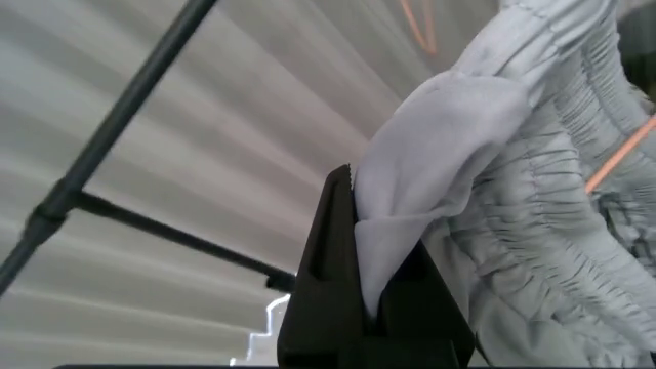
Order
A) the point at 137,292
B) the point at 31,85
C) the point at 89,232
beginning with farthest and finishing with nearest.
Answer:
the point at 137,292
the point at 89,232
the point at 31,85

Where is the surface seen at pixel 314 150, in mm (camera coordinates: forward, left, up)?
(1315, 51, 140)

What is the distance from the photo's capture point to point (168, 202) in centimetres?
114.3

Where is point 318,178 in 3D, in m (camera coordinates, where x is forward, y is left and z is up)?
(1.359, 0.036, 0.027)

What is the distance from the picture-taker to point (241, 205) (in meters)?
1.296

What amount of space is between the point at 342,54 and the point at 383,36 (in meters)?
0.173

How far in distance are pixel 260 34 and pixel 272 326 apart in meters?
1.293

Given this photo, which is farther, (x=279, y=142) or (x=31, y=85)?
(x=279, y=142)

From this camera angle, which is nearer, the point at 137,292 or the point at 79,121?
the point at 79,121

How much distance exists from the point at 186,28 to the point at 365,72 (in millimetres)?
924

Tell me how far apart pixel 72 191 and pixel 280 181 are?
2.972 ft

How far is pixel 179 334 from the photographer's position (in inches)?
55.90

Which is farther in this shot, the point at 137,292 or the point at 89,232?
the point at 137,292

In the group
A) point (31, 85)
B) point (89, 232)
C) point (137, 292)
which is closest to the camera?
point (31, 85)

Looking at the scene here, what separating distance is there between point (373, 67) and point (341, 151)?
0.351 meters

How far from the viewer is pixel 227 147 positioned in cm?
115.2

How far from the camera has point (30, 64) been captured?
0.817 m

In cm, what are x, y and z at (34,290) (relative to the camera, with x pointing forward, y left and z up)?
(104.9, 93.9, -33.7)

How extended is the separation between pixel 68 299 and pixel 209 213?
544 millimetres

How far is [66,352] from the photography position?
1199 mm

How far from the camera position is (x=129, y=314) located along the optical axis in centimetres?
126.2

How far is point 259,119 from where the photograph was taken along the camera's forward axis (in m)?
1.156

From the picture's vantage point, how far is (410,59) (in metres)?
1.284
